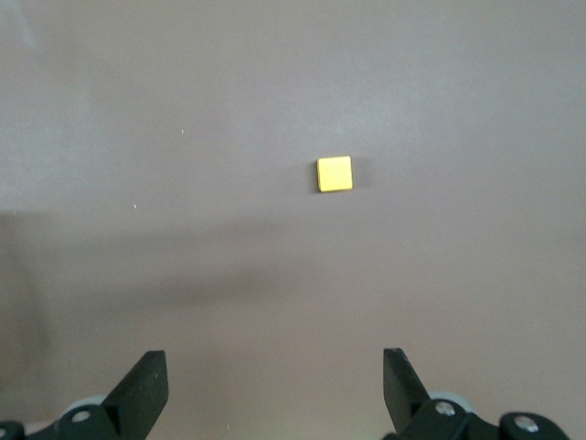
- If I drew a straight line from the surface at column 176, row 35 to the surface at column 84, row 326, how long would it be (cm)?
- My estimate is 53.7 centimetres.
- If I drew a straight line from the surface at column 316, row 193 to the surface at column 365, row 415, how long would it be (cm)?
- My estimate is 43.3 centimetres.
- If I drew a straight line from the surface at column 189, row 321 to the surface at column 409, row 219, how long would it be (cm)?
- My estimate is 43.4 centimetres.
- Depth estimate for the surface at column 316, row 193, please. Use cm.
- About 63.3 centimetres from the camera.
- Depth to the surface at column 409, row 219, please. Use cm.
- That's 63.7 centimetres.
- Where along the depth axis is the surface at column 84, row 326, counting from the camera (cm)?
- About 67.7 centimetres.
